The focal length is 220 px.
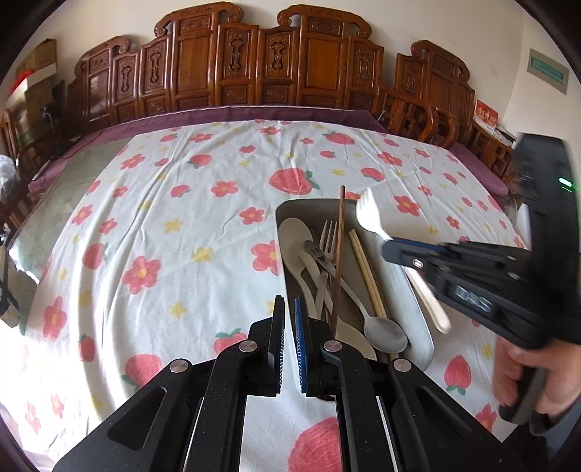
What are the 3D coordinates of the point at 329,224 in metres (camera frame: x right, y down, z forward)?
(0.050, -0.029, 0.279)

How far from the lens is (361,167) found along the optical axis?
42.8cm

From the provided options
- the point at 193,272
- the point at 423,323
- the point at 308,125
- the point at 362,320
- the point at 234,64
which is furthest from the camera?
the point at 234,64

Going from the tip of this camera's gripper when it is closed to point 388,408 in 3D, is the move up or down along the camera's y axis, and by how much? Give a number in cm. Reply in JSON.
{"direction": "down", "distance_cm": 2.1}

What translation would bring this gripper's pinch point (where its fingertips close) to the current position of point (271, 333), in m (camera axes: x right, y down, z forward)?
(-0.008, 0.002, -0.041)

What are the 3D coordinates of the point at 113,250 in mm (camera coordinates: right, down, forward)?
(-257, 5, 249)

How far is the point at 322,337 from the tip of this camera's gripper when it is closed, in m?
0.044

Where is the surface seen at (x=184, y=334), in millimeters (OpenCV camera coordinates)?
(-108, 89, 198)

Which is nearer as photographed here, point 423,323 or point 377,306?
point 423,323

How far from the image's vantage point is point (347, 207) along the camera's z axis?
0.883ft

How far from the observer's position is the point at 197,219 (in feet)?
0.975

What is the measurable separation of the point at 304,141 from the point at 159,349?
1.599 ft

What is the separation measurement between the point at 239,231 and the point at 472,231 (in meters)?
0.442

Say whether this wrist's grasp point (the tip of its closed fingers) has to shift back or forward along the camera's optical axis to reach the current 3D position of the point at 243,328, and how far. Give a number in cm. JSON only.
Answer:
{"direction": "forward", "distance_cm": 8.0}

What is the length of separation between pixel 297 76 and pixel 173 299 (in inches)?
47.94

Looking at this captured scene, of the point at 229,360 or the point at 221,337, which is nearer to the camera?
the point at 229,360

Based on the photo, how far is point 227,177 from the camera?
14.41 inches

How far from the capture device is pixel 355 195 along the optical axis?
0.361 metres

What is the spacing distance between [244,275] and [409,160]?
50.9 centimetres

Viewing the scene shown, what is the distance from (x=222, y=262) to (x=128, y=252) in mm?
144

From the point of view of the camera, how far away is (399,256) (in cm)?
16.0

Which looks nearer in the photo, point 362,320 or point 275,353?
point 275,353

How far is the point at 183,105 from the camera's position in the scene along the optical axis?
3.172ft

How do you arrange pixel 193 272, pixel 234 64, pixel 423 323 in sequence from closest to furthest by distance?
pixel 423 323, pixel 193 272, pixel 234 64

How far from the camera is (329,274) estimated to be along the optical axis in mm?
246

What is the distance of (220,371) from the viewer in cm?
6.4

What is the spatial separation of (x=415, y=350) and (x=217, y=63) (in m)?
1.368
